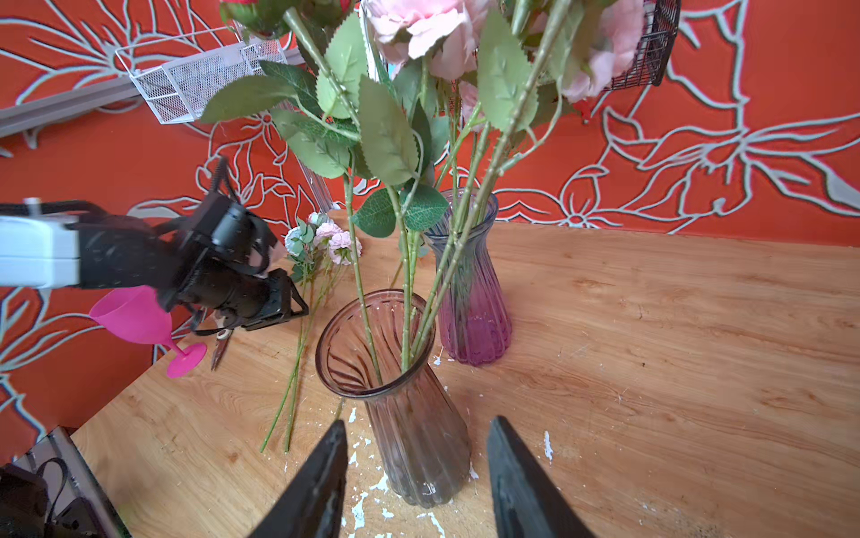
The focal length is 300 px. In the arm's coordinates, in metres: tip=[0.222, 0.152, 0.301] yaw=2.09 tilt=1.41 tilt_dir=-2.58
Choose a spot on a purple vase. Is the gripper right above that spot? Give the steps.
Purple vase: at (470, 303)
Where the gripper would land: below the image
Offset right in the image ≈ 0.017 m
Offset up in the image ≈ 0.233 m
Image right, in the arm's axes = (cos(yaw), sin(yaw)) = (cos(2.09), sin(2.09)) = (-0.496, 0.868)
Image up, in the arm's axes = (-sin(yaw), cos(yaw)) = (-0.868, -0.496)
Move = offset right · image right + offset up · image up = 0.017 · (-0.496, 0.868) + 0.233 · (-0.868, -0.496) = (-0.211, -0.101) m
New position = tip + move = (0.222, 0.152) + (-0.211, -0.101) = (0.011, 0.051) m
Length of the move = √((-0.211)² + (-0.101)²) = 0.234 m
Lined up (within 0.02 m)? 0.234 ≥ 0.02, so no
